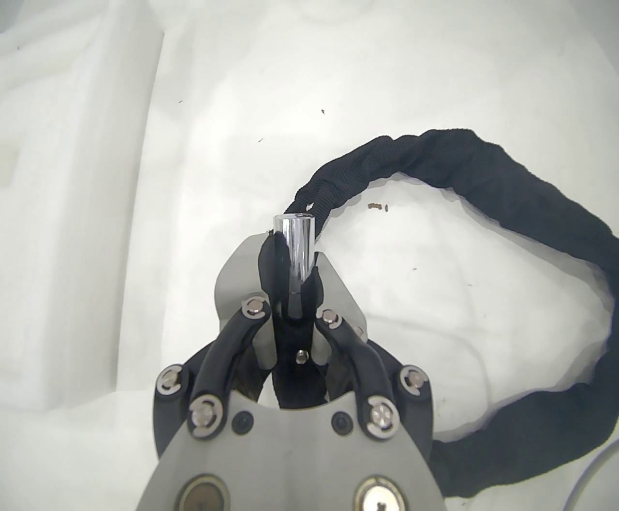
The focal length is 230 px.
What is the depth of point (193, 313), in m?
0.141
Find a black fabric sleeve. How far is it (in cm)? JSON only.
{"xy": [508, 193], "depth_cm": 11.8}
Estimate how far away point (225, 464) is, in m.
0.051
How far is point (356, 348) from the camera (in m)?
0.075
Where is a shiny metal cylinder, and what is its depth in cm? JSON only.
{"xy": [295, 247], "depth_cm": 10.1}
